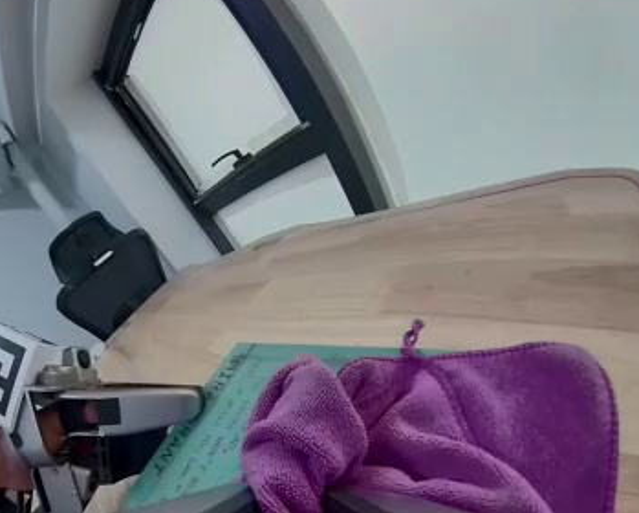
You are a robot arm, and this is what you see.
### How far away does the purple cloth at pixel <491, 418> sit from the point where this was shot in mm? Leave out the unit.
88

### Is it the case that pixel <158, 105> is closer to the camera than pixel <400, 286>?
no

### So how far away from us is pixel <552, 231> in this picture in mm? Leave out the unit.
220

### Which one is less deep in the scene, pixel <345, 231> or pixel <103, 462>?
pixel <103, 462>

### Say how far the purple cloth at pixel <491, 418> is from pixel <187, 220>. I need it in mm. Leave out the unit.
1438

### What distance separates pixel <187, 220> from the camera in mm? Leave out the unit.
1315

